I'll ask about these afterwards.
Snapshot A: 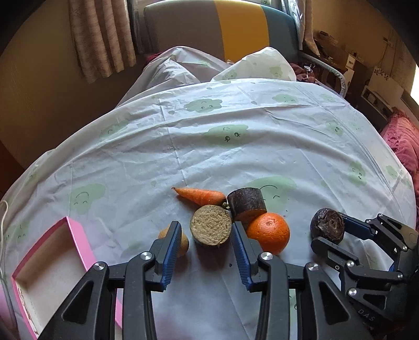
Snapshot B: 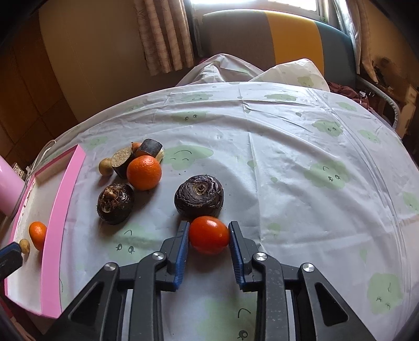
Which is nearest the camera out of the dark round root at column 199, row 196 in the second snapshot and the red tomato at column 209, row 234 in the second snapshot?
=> The red tomato.
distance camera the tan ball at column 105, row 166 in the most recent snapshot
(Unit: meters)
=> Estimated at 0.191 m.
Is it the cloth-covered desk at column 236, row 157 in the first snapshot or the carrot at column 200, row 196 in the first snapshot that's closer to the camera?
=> That would be the carrot.
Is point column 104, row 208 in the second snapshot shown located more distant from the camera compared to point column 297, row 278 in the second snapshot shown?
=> yes
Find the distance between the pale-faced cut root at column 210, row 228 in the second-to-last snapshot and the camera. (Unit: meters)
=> Looks like 0.128 m.
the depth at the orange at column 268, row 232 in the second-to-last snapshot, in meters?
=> Looks like 0.116 m.
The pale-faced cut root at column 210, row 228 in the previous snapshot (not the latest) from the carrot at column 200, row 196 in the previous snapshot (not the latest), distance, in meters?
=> About 0.037 m apart.
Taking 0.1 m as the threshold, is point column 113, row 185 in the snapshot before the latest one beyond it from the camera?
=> yes
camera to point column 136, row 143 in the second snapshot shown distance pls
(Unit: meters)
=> That's 0.220 m.
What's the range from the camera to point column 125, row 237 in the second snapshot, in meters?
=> It's about 0.137 m away.
